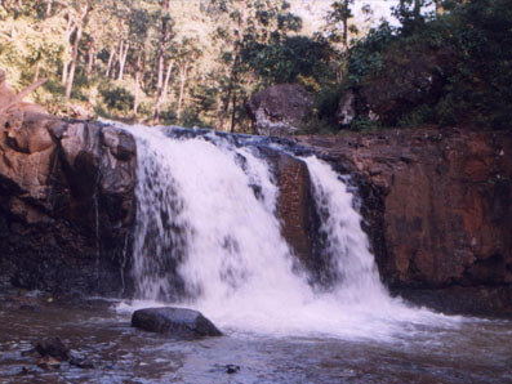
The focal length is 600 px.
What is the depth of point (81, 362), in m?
5.836
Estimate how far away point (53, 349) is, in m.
5.988
